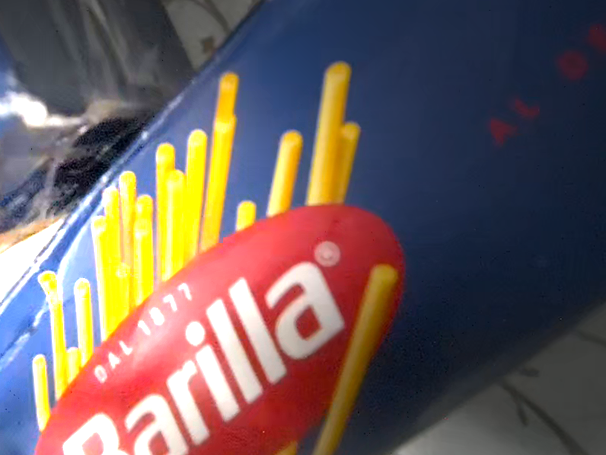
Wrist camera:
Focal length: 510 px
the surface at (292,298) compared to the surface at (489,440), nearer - The surface at (292,298).
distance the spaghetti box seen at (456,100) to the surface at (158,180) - 4.3 centimeters.
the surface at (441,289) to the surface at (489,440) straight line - 6.4 centimeters.
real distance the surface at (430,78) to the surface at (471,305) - 3.0 centimeters.
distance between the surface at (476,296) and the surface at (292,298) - 2.5 centimeters.
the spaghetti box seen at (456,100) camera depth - 7.5 centimeters.
